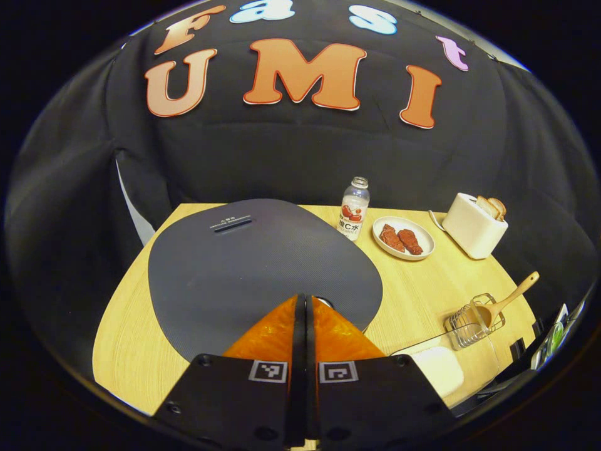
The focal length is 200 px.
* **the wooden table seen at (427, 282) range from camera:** 0.378 metres
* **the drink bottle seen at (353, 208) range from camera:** 0.453 metres
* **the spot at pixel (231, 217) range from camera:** 0.242 metres
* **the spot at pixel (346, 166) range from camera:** 0.620 metres
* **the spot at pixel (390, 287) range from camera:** 0.374 metres
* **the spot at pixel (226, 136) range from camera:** 0.561 metres
